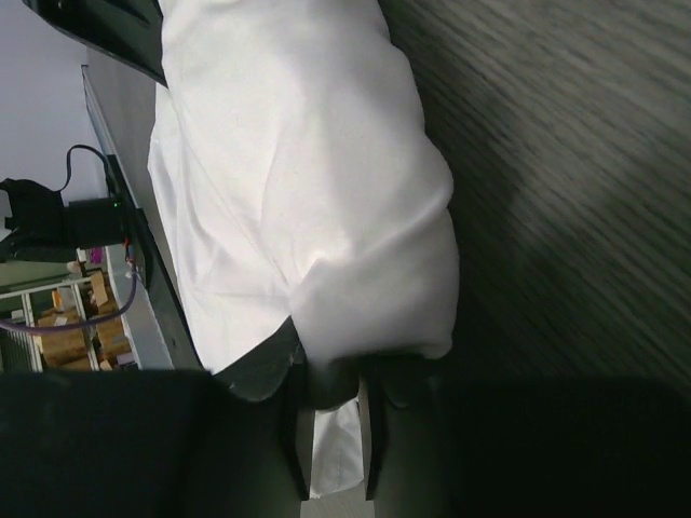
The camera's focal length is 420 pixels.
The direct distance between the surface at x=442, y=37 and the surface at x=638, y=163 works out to 5 cm.
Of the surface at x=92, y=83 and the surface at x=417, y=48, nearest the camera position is the surface at x=417, y=48.
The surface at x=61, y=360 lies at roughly 343 cm from the camera.
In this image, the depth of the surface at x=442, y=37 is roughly 10 cm.
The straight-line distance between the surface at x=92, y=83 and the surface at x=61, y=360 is 360 cm.
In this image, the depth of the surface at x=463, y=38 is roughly 10 cm.
